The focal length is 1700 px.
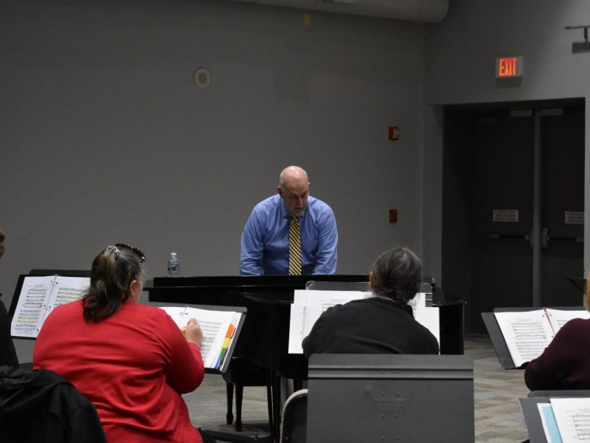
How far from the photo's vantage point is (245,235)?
1025 cm

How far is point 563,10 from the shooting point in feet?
47.9

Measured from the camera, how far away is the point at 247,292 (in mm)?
9181

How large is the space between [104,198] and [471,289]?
524 cm

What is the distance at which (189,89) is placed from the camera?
45.4ft

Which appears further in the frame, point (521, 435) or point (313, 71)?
point (313, 71)

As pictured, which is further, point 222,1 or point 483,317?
point 222,1

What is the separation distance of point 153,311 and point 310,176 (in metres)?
9.47

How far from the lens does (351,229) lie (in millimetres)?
15614

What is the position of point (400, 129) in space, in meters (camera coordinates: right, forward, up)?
(1.01, 16.28, 0.88)

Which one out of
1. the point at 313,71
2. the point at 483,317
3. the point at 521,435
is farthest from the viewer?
the point at 313,71

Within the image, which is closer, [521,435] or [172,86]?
[521,435]

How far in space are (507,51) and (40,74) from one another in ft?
15.4

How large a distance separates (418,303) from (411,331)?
1398mm

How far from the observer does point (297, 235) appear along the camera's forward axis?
1020 centimetres

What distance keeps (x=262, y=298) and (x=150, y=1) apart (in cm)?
526

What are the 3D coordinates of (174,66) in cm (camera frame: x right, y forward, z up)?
(-97, 1365, 124)

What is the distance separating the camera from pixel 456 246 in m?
16.9

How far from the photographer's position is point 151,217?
13.5 m

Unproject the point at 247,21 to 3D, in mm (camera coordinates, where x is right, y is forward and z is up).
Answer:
(-399, 14305, 1675)

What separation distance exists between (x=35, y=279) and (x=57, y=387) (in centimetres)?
363

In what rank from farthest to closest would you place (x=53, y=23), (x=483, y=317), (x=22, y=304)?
(x=53, y=23), (x=22, y=304), (x=483, y=317)

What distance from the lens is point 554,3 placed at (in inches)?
580
